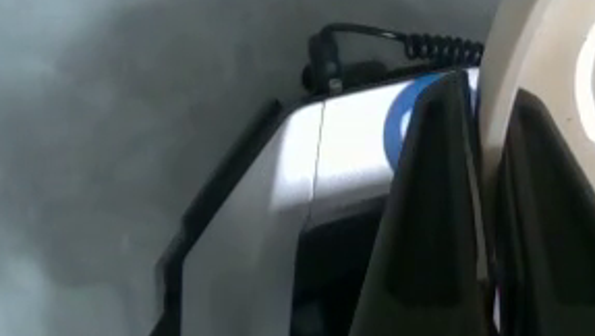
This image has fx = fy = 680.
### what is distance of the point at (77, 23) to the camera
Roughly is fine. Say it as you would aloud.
Seventy centimetres

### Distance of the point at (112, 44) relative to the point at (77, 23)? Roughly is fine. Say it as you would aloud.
Four centimetres

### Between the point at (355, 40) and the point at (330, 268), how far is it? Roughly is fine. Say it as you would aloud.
Nineteen centimetres

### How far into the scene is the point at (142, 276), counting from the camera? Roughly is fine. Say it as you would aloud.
Seventy-seven centimetres

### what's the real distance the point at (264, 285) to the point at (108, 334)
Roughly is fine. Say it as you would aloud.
Thirty centimetres

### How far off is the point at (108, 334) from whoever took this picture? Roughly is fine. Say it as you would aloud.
Seventy-seven centimetres

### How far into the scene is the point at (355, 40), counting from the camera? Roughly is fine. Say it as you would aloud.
Fifty-six centimetres

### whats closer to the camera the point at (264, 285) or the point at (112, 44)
The point at (264, 285)

